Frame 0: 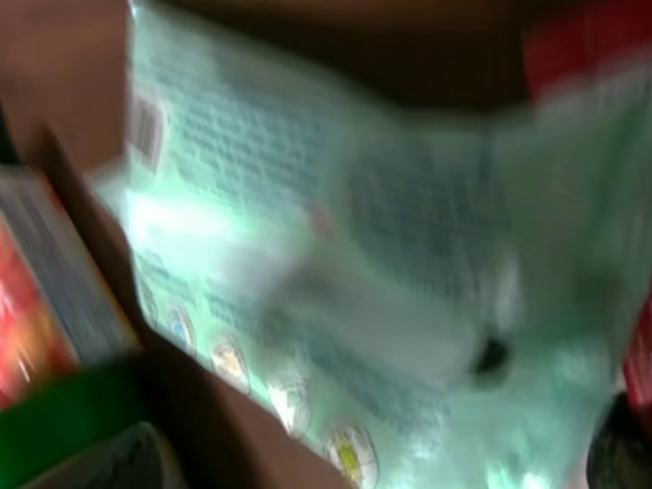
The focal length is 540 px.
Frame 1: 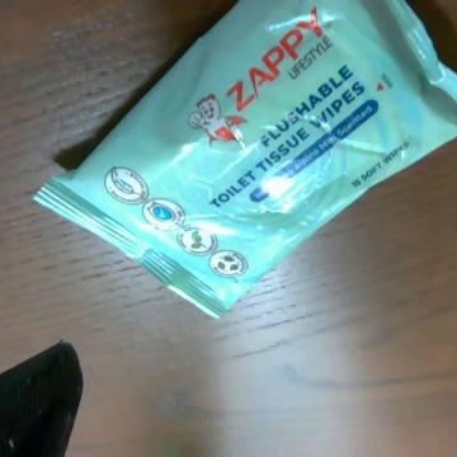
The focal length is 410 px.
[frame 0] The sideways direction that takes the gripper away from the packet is right.
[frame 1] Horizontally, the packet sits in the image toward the right.
